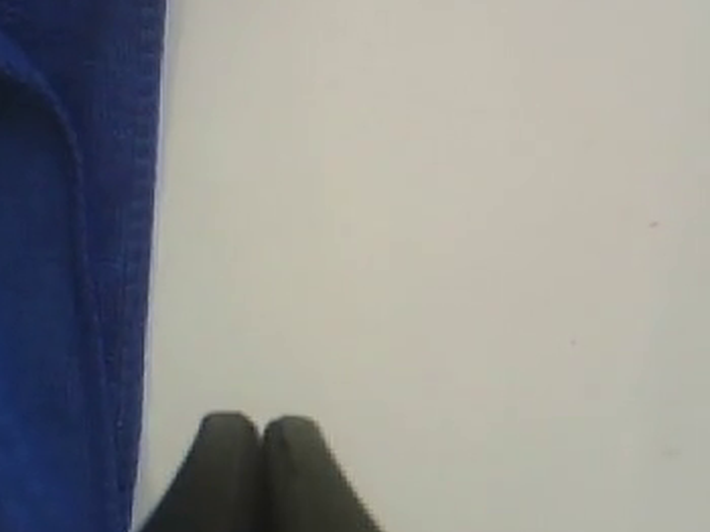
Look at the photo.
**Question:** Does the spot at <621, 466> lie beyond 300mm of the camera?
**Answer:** No

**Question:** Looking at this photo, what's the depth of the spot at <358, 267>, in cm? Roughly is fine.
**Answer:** 22cm

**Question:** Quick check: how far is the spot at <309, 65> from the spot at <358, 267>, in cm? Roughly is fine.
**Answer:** 5cm

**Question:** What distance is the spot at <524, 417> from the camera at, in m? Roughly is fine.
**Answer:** 0.22m

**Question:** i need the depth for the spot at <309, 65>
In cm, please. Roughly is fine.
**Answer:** 22cm

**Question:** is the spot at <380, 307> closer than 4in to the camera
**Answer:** No

